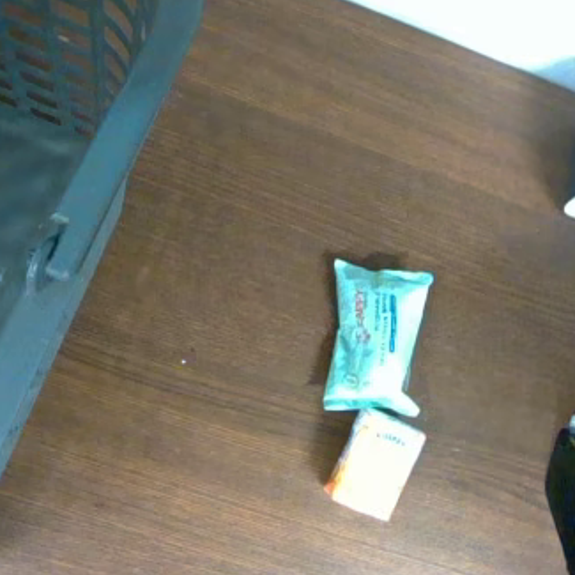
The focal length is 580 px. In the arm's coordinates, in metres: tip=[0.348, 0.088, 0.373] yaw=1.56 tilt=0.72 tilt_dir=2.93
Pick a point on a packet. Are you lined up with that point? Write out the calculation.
Packet: at (383, 296)
Where the gripper would land, going straight down: (181, 418)
Gap right in the picture ~ 0.164 m
Gap up in the picture ~ 0.104 m
Picture right, in the arm's axes = (cos(yaw), sin(yaw)) = (cos(1.56), sin(1.56)) = (0.011, 1.000)
Picture up, in the arm's axes = (-sin(yaw), cos(yaw)) = (-1.000, 0.011)
Move = gap right * picture right + gap up * picture up = 0.164 * (0.011, 1.000) + 0.104 * (-1.000, 0.011) = (-0.102, 0.165) m
New position = tip + move = (0.348, 0.088) + (-0.102, 0.165) = (0.246, 0.253) m
Distance to move = sqrt((-0.102)**2 + 0.165**2) = 0.194 m
Lined up (within 0.02 m)? 0.194 >= 0.02, so no
